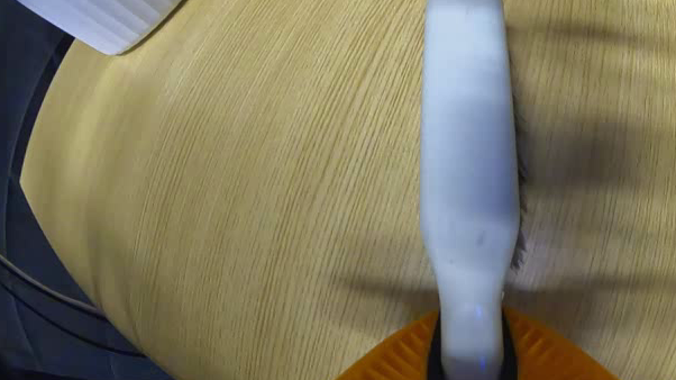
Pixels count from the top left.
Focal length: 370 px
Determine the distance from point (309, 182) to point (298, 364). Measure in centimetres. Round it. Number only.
11
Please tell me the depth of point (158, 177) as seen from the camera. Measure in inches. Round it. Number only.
10
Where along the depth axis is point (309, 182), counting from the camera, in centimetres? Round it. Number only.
19
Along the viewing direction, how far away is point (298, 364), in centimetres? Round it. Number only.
18
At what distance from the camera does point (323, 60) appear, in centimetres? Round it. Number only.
20
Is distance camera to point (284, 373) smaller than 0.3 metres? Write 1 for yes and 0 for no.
1
